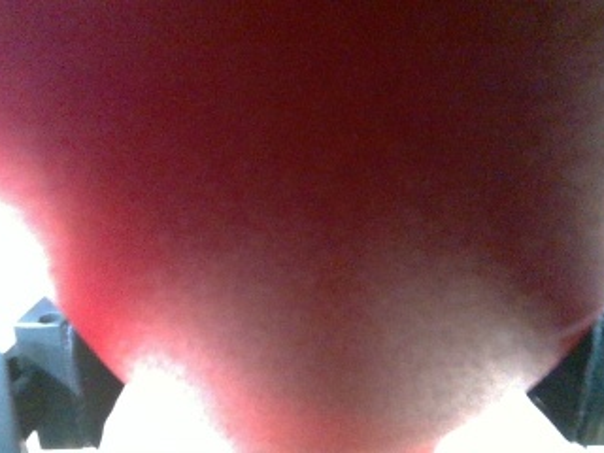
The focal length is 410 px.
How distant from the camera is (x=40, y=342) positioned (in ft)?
0.206

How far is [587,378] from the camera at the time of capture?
0.230 ft

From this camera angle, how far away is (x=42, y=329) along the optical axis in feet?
0.204

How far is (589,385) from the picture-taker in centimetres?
7.0

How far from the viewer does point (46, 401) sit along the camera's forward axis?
0.217 ft
